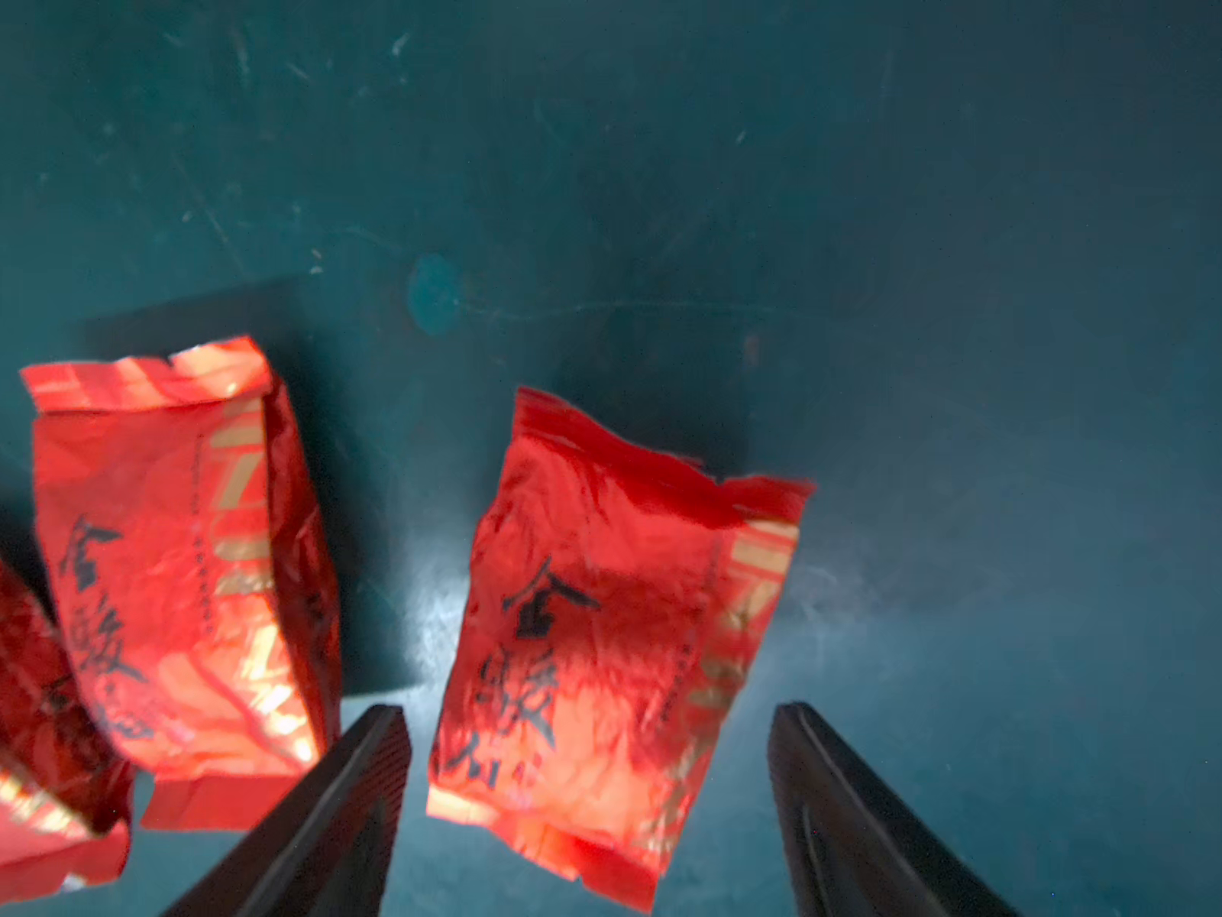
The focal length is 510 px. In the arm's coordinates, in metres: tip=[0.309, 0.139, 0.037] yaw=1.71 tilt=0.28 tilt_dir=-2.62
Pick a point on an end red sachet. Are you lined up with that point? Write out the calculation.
End red sachet: pixel (612, 636)
Where the gripper would land: (579, 740)
Gap right in the image ≈ 0.006 m
Gap up in the image ≈ 0.024 m
Image right, in the arm's axes = (cos(yaw), sin(yaw)) = (cos(1.71), sin(1.71)) = (-0.139, 0.990)
Image up, in the arm's axes = (-sin(yaw), cos(yaw)) = (-0.990, -0.139)
Move = gap right * image right + gap up * image up = 0.006 * (-0.139, 0.990) + 0.024 * (-0.990, -0.139) = (-0.025, 0.003) m
Target = tip + move = (0.309, 0.139) + (-0.025, 0.003) = (0.284, 0.142) m
Length of the move = sqrt((-0.025)^2 + 0.003^2) = 0.025 m
Lined up (within 0.02 m)? 0.025 >= 0.02, so no
